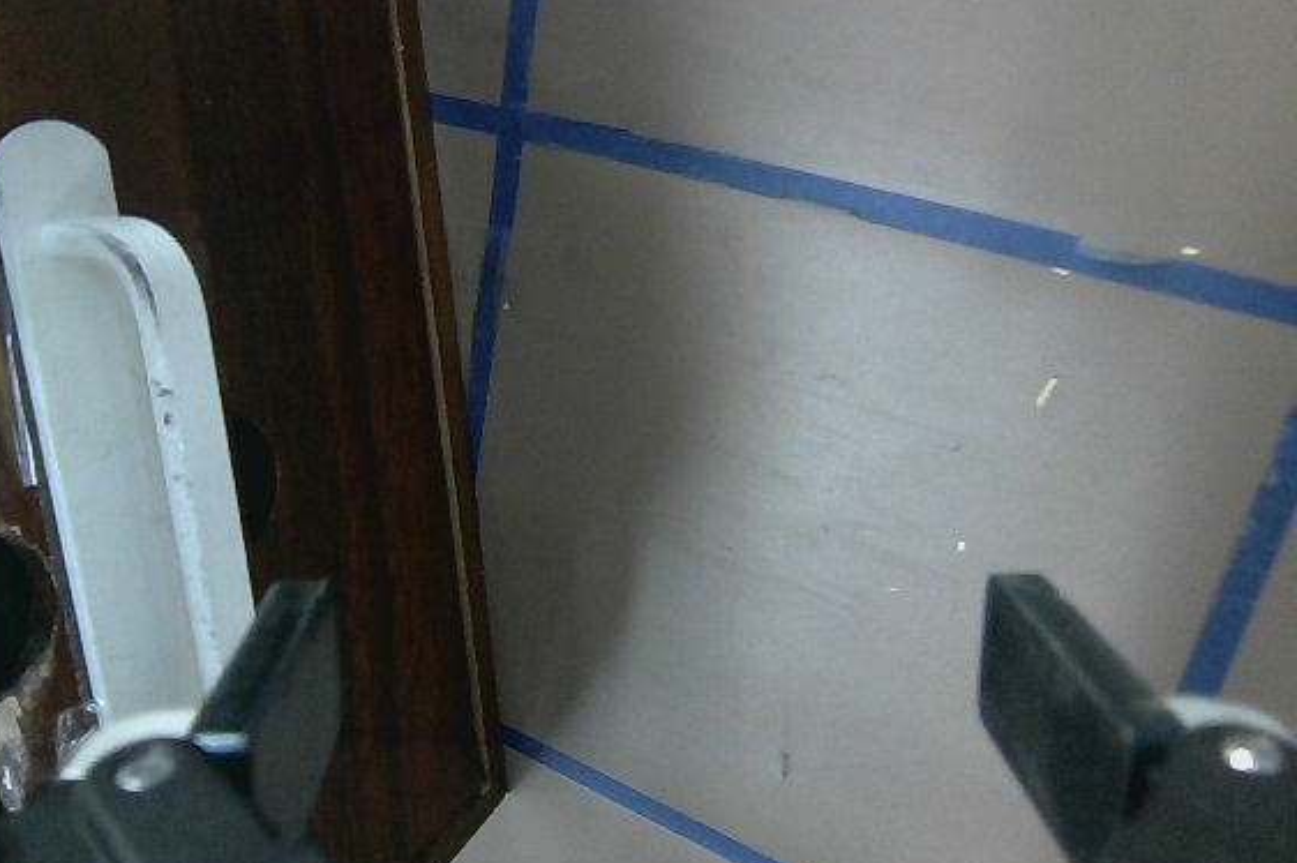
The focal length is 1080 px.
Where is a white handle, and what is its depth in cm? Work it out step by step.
Pixel: (105, 287)
Edges: (37, 429), (218, 393)
Apparent size = √((218 − 37)² + (429 − 393)²) = 185 px
True size ≈ 3.9 cm
Distance from the camera = focal length × true size ÷ apparent size = 1080 × 3.9 ÷ 185 = 22.8 cm
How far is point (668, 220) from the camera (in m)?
0.339
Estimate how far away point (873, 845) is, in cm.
35.9
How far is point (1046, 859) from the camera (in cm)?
33.2
